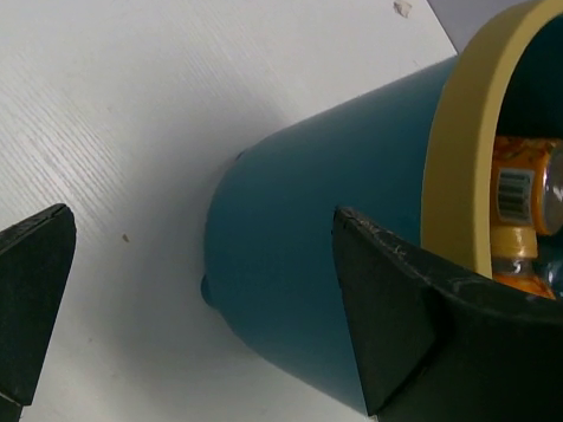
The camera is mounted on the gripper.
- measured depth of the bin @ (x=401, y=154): 20.1 cm
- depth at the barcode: 28.2 cm
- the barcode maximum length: 3.3 cm
